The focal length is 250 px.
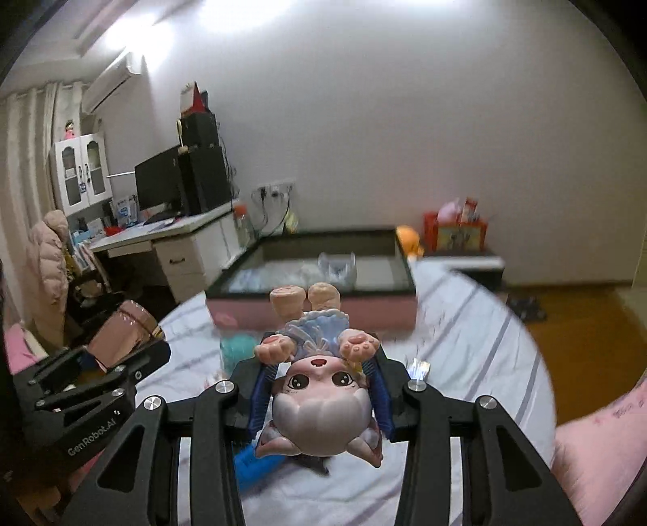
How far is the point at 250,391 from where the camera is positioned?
0.252ft

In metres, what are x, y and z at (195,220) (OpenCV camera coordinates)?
(-0.589, -0.273, 1.073)

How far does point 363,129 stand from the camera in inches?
45.50

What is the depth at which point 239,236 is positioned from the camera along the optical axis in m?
1.441

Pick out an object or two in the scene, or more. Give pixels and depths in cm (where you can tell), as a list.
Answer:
- crumpled clear wrapper [335,267]
- small doll [320,388]: 8.4 cm
- tin [121,335]: 12.2 cm

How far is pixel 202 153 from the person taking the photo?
111.8cm

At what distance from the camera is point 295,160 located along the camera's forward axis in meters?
1.306

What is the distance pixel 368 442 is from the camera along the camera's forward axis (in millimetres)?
75

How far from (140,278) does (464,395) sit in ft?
9.141

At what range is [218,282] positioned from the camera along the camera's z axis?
35.5 cm

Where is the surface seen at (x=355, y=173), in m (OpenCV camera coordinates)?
(0.202, -0.569, 1.281)

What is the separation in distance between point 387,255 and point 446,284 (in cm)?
14.2

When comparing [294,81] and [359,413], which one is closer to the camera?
[359,413]

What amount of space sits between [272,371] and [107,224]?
2.615 meters

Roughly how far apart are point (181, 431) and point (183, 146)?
143.2 cm

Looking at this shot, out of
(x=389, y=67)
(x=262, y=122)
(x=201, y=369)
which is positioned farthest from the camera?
(x=262, y=122)

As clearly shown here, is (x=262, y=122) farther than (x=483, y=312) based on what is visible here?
Yes

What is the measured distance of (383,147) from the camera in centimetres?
118.0
